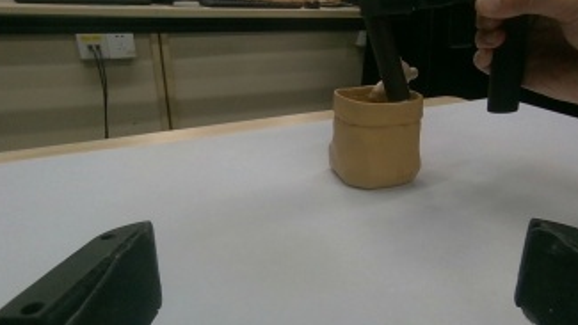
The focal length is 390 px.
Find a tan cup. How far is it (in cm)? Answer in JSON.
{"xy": [376, 162], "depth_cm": 33.2}
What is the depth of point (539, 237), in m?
0.09
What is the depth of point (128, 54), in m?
1.31
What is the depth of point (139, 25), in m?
1.24
